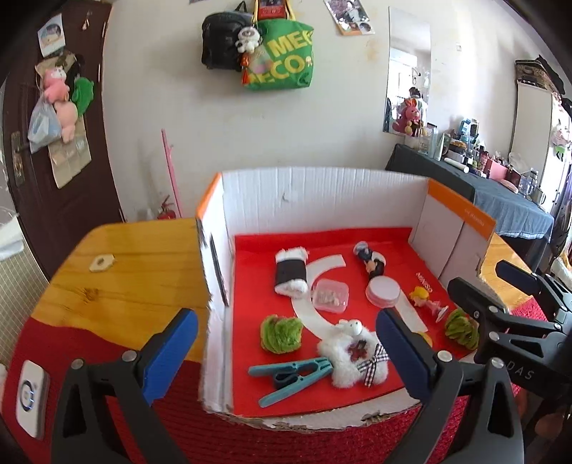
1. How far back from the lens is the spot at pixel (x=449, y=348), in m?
0.156 m
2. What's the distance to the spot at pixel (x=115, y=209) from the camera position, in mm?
1210 mm
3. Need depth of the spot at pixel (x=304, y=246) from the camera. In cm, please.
28.4 cm
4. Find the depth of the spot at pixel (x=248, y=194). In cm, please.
23.9 cm
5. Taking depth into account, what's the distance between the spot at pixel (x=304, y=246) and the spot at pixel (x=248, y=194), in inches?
3.9 in
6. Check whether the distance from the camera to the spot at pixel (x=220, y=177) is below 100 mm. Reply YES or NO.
NO
